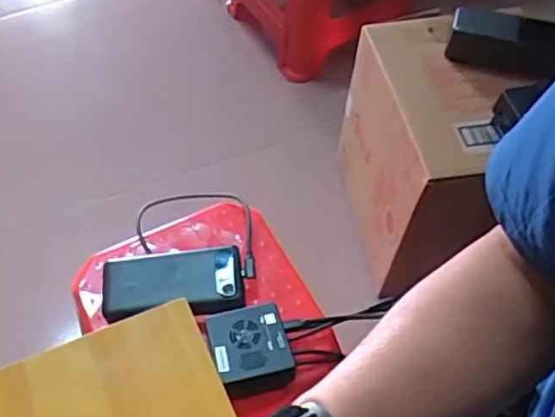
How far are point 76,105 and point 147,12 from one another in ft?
0.752

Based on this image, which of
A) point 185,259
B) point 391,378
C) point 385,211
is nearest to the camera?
point 391,378

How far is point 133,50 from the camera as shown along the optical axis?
1.127 m

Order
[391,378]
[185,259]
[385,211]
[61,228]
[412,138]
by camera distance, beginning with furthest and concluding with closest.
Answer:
1. [61,228]
2. [385,211]
3. [412,138]
4. [185,259]
5. [391,378]

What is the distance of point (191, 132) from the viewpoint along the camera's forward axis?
115.9 centimetres

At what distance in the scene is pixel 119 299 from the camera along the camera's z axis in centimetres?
66.2

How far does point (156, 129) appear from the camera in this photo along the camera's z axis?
114.7cm

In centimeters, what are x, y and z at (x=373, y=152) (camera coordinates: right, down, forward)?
(12.9, -7.9, 89.3)

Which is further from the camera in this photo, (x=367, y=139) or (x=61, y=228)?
(x=61, y=228)

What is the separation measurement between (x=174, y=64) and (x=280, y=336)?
68.2 centimetres

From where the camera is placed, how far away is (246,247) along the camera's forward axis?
0.745 m

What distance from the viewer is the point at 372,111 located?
0.871 meters

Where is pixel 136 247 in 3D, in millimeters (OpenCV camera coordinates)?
(-166, 46, 718)

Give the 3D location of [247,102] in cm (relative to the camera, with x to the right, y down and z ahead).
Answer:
(-5.8, -20.1, 117.1)

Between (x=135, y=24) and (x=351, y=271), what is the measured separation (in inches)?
23.55

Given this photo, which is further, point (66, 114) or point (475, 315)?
point (66, 114)

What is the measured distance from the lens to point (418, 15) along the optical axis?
856 millimetres

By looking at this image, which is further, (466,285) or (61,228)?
(61,228)

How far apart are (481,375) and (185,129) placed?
2.801 feet

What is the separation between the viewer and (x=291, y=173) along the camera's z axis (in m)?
1.118

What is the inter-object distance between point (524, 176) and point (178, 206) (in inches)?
18.66

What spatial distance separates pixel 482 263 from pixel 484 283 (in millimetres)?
14

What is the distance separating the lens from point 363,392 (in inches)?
14.90
